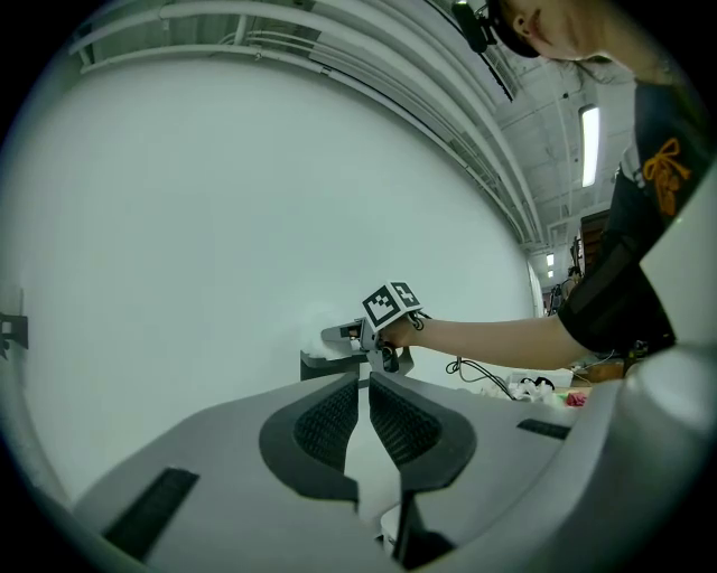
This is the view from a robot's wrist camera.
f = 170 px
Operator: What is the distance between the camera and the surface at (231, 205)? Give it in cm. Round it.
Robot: That's 35 centimetres.
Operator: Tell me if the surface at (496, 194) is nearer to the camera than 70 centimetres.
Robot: No.
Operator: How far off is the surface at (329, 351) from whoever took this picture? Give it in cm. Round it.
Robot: Looks like 36 centimetres.
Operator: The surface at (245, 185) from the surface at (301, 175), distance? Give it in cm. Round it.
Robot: Straight line: 18 centimetres.
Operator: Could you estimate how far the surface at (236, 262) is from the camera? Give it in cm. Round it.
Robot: I'd say 35 centimetres.
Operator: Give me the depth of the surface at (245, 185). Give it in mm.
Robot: Estimated at 377 millimetres.
